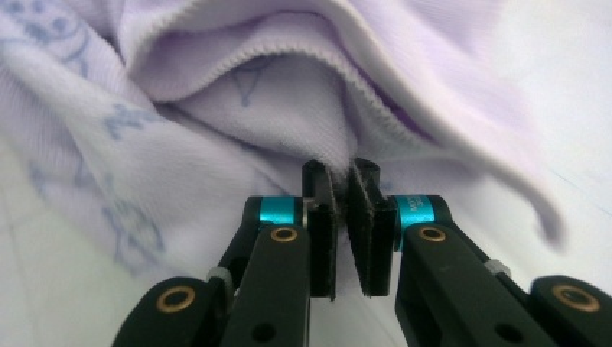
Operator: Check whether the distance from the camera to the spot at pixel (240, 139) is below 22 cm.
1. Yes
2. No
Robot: 1.
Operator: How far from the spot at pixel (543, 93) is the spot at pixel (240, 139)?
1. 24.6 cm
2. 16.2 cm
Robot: 2.
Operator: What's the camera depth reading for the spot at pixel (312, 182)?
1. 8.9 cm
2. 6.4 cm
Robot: 1.
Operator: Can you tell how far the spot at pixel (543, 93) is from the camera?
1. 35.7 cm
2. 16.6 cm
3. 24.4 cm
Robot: 2.
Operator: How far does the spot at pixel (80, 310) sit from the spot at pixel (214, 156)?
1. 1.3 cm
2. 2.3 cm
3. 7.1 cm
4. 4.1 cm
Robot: 3.
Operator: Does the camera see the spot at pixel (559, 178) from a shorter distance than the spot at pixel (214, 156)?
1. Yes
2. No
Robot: 2.
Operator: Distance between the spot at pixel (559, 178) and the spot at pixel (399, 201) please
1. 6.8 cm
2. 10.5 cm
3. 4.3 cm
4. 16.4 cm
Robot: 2.
